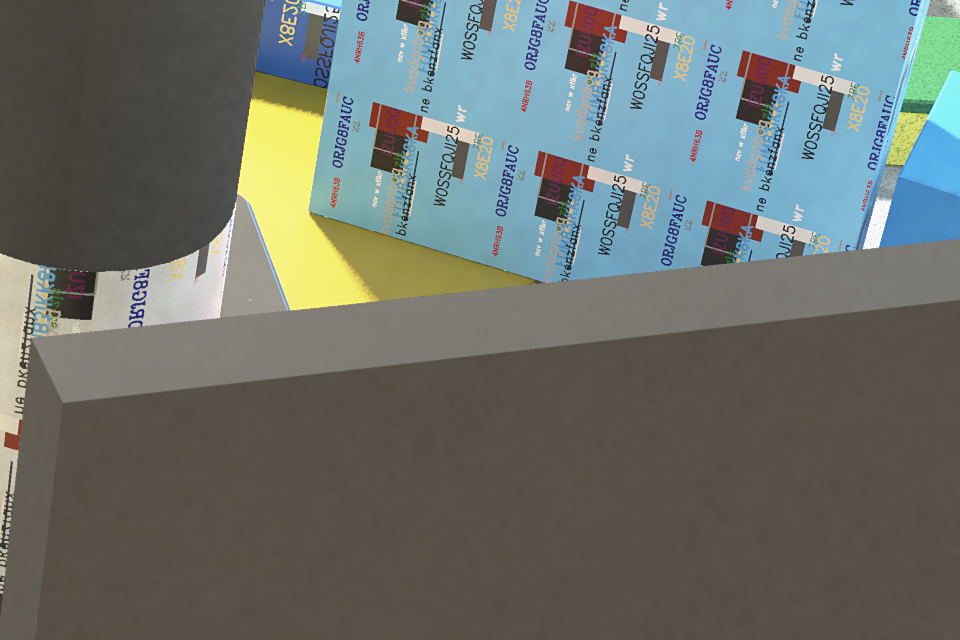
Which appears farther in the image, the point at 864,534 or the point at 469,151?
the point at 469,151

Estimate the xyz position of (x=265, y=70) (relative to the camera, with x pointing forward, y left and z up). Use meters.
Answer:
(1.348, 0.081, 0.094)

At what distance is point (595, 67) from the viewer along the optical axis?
1.214m

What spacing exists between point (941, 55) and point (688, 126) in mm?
202

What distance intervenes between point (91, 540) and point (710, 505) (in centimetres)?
13.4

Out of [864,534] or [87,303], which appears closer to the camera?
[864,534]

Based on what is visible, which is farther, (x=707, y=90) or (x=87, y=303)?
(x=707, y=90)

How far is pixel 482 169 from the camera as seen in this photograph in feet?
4.095

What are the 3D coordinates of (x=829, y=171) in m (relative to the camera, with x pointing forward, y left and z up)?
(1.210, -0.118, 0.050)

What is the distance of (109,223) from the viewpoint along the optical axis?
3.121 ft

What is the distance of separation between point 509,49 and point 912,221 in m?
0.149

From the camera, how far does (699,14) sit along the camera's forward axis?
1192 mm

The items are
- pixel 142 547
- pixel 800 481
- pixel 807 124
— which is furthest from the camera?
pixel 807 124

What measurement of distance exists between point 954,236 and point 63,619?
1.951 ft

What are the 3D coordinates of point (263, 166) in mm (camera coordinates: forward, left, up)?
(1299, 78, 56)

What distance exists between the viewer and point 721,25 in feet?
3.911

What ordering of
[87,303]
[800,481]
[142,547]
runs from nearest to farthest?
1. [142,547]
2. [800,481]
3. [87,303]

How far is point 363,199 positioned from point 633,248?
9.8cm

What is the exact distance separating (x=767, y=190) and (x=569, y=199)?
71 mm

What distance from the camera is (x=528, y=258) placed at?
1262 millimetres

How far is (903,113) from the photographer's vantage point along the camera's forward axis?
53.40 inches

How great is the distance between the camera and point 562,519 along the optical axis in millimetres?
719

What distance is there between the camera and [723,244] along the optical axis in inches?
48.69
